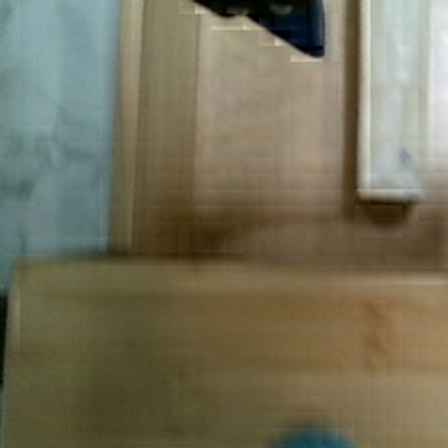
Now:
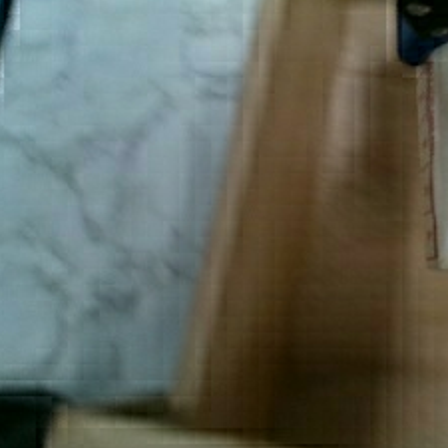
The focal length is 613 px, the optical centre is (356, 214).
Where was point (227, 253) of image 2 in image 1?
[137, 110]
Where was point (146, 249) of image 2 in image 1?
[35, 133]
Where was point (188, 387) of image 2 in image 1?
[118, 226]
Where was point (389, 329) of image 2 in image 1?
[280, 179]
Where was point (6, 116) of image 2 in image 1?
out of view
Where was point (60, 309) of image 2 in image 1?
out of view
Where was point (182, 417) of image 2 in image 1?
[116, 251]
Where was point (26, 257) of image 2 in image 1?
out of view
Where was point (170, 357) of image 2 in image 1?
[76, 231]
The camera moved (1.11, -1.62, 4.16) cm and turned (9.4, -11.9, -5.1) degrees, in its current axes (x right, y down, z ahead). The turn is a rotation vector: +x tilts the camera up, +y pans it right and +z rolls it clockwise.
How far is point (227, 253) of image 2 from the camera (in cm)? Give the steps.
Same point in image 1: (137, 110)
Lens distortion: small
With the camera's turn undone = (137, 110) rotated by (-9.4, 11.9, 5.1) degrees = (280, 202)
Shift in x = 280 - 227 = 53 px
Pixels from centre = 280 - 356 = -76 px
Depth = (focal length * move right - pixels from centre * move ahead) / shift = (613 * 1.11 - (-76) * 4.16) / 53 = (680.43 - (-316.16)) / 53 = 996.59 / 53 = 18.8 cm
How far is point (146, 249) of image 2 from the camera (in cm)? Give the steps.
Same point in image 1: (35, 133)
Lens distortion: small
With the camera's turn undone = (35, 133) rotated by (-9.4, 11.9, 5.1) degrees = (189, 216)
Shift in x = 189 - 146 = 43 px
Pixels from centre = 189 - 356 = -167 px
Depth = (focal length * move right - pixels from centre * move ahead) / shift = (613 * 1.11 - (-167) * 4.16) / 43 = (680.43 - (-694.72)) / 43 = 1375.15 / 43 = 32.0 cm
